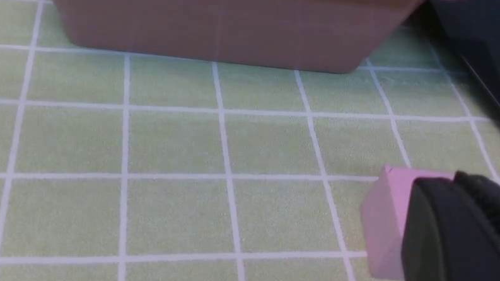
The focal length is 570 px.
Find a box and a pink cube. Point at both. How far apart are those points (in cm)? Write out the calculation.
Box: at (228, 7), depth ≈ 26.3 cm
Pink cube: at (385, 222), depth ≈ 23.6 cm
Difference in the image plane ≈ 11.3 cm
Depth difference = 26.3 − 23.6 = 2.7 cm
Straight-line distance = √(difference in the image plane² + depth difference²) = √(11.3² + 2.7²) = 11.6 cm
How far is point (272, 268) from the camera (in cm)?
23.4
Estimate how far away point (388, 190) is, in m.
0.24
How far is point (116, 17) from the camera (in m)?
0.27
